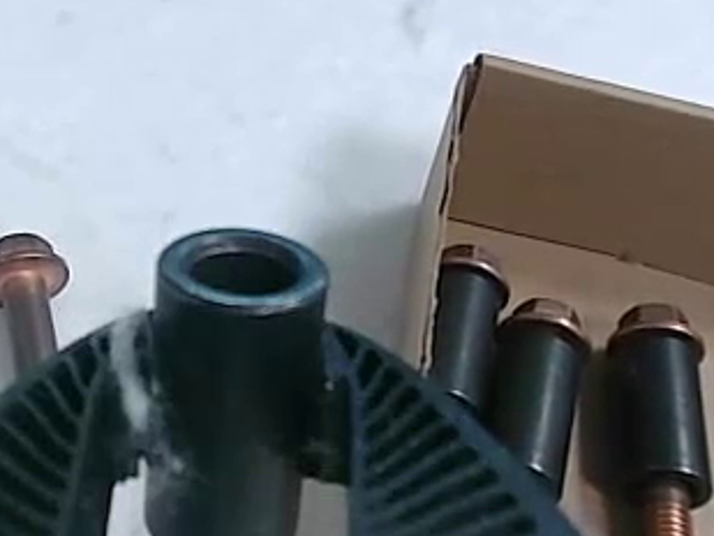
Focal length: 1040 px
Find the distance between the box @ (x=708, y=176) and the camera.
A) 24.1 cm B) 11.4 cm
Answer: A) 24.1 cm
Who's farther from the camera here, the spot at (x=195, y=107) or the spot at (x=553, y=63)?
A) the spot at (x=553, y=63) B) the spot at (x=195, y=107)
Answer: A) the spot at (x=553, y=63)
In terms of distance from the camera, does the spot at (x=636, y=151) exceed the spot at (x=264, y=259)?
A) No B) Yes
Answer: B) Yes
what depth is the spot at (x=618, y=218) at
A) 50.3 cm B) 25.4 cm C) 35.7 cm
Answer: B) 25.4 cm
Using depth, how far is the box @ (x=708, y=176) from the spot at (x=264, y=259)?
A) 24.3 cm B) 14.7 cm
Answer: B) 14.7 cm
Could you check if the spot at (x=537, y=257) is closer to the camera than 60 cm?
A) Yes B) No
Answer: A) Yes
